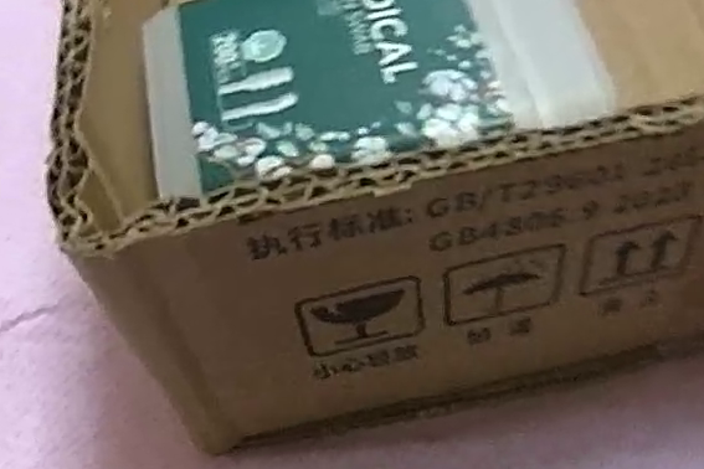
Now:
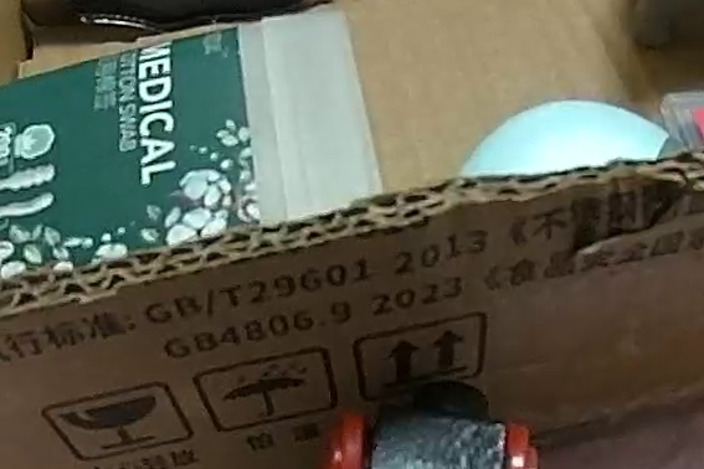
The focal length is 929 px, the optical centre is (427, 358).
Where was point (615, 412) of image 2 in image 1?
out of view
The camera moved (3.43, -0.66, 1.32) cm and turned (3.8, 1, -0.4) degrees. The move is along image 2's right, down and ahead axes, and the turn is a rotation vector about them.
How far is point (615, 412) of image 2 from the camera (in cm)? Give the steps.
In image 1: out of view, so can't triangulate
Depth ~ 17.5 cm
